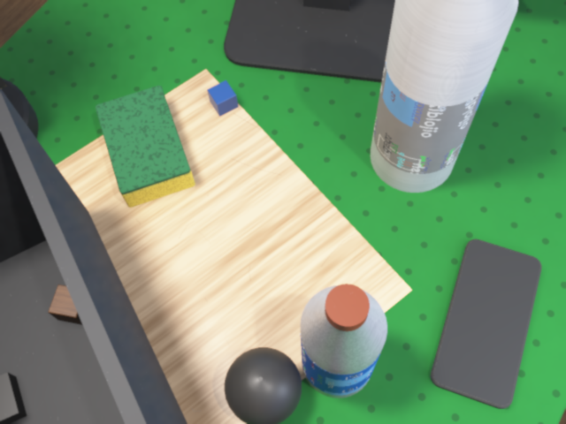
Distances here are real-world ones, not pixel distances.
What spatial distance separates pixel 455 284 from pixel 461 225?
2.62 inches

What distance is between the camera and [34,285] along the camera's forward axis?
639 mm

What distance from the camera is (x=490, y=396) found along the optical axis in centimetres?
57.4

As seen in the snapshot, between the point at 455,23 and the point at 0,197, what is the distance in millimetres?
401

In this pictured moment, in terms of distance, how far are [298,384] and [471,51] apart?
0.978ft

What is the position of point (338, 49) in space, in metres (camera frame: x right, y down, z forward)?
(0.063, -0.185, 0.741)

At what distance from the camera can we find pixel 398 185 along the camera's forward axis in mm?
666

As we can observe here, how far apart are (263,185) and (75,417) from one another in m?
0.29

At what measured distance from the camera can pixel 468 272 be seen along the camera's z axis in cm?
62.3

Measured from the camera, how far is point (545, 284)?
624mm

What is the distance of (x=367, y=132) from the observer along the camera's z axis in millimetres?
704

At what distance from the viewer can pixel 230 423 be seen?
1.900 ft

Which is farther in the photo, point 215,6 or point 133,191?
point 215,6

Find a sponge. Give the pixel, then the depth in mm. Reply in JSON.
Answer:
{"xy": [144, 147], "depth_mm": 663}

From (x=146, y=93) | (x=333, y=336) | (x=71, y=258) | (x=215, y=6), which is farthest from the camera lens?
(x=215, y=6)

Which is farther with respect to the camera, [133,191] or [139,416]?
[133,191]

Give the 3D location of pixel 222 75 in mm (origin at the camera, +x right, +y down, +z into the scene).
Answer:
(-69, -156, 743)

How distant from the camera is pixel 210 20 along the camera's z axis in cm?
77.9

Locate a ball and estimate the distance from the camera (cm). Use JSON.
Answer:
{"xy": [263, 386], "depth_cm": 52.7}
